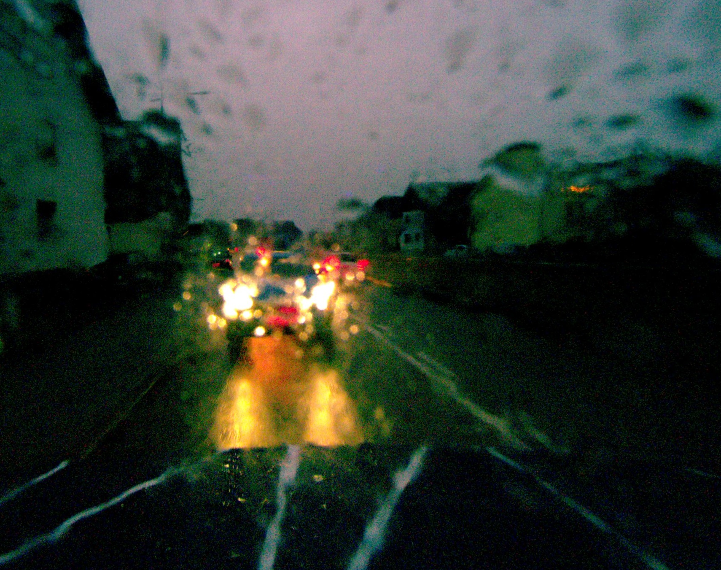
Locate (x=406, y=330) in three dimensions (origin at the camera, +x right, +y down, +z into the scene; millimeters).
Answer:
(865, 907, 8150)

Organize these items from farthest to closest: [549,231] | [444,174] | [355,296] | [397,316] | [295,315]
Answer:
[444,174] → [549,231] → [355,296] → [397,316] → [295,315]

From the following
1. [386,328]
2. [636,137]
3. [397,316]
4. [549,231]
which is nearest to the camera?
[386,328]

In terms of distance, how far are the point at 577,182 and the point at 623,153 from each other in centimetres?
345

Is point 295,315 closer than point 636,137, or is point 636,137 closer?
point 295,315

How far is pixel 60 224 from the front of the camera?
477 inches

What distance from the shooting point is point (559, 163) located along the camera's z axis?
115 ft

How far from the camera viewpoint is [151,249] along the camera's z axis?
23430 mm

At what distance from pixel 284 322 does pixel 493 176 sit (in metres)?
38.8

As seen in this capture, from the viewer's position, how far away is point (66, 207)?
40.9ft

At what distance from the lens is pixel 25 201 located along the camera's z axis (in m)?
10.1

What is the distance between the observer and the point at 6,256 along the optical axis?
31.2 feet

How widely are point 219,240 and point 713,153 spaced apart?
41.5 meters

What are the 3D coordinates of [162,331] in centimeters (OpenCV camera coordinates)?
(-415, 100, 760)

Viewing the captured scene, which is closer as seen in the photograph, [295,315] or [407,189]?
[295,315]

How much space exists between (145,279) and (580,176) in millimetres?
36229

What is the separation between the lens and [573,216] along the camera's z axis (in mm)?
35145

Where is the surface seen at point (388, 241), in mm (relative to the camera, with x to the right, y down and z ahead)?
(4404, -7426, 66772)

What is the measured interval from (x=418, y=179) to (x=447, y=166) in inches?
174

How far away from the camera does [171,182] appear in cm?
2474

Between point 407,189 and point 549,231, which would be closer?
point 549,231

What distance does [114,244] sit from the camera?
2254cm

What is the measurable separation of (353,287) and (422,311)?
6.06m
